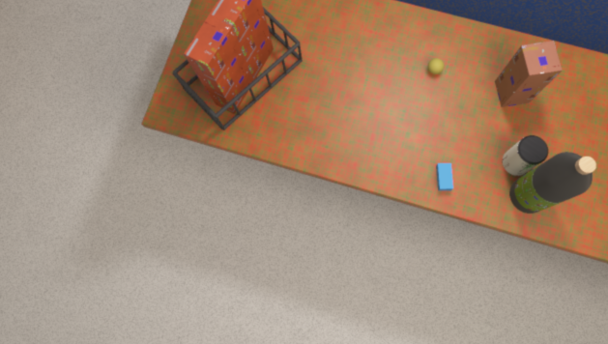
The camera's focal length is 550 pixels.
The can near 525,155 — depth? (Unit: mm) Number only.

1171

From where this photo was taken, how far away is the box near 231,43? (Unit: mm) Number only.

1124

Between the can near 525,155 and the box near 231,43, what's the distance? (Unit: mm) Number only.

671

